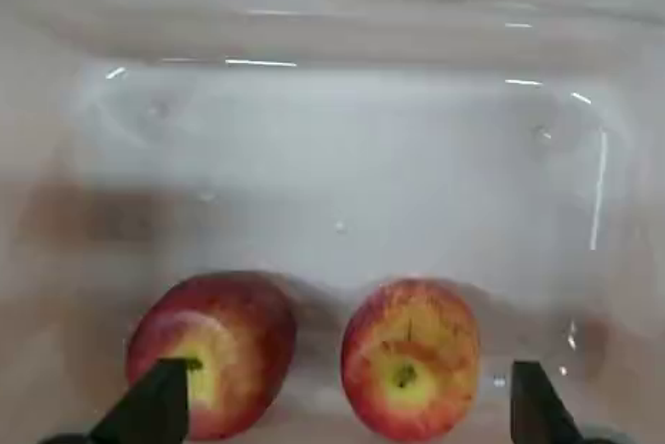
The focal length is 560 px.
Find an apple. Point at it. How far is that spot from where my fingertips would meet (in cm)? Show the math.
Where the fingertips would meet: at (352, 369), depth ≈ 15.6 cm
Apple: at (229, 323), depth ≈ 24.6 cm
Forward = object depth - fingertip depth = 24.6 - 15.6 = 9.0 cm
Right of the fingertips ≈ -6.0 cm
Down from the fingertips ≈ 0.9 cm
Total distance = sqrt(forward^2 + right^2 + down^2) = sqrt(9.0^2 + (-6.0)^2 + 0.9^2) = 10.9 cm
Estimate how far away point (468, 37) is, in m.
0.236
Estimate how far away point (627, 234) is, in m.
0.291
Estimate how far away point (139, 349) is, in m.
0.252
